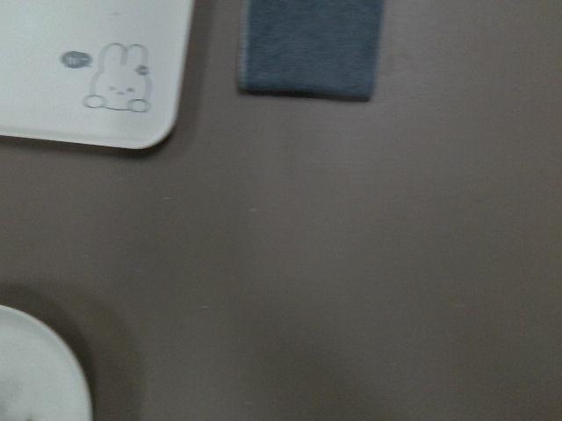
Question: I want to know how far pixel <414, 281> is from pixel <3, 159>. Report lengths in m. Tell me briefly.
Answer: Straight-line distance, pixel <414, 281> to pixel <3, 159>: 0.387 m.

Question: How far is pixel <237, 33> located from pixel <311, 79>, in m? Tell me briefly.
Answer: Straight-line distance, pixel <237, 33> to pixel <311, 79>: 0.081 m.

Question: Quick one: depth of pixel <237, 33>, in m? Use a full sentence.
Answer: The z-distance from the camera to pixel <237, 33> is 0.372 m.

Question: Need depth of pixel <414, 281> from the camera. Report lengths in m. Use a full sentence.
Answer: As far as I can tell, pixel <414, 281> is 0.353 m from the camera.

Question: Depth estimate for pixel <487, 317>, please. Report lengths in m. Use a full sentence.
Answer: The distance from the camera to pixel <487, 317> is 0.349 m.

